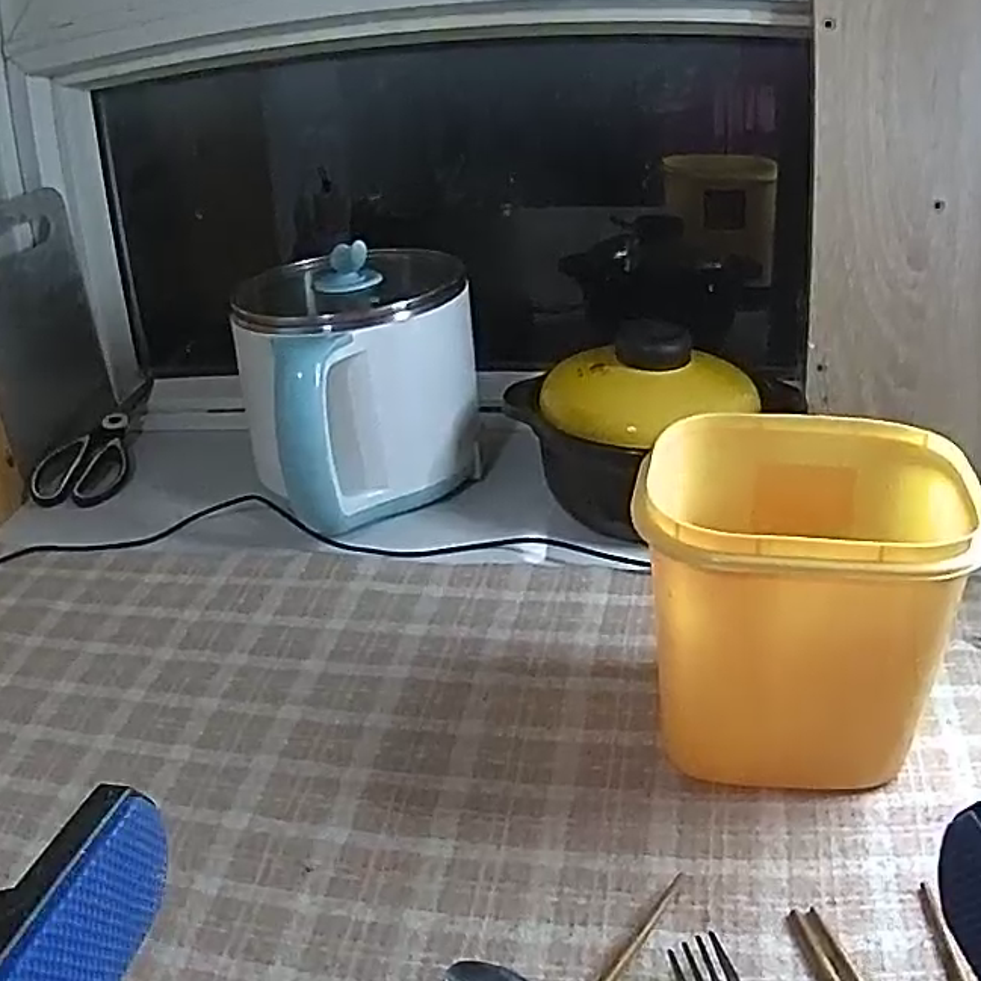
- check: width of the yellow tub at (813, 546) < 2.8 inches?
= No.
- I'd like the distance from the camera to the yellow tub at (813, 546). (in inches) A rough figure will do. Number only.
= 13
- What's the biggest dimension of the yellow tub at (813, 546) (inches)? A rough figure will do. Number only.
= 7
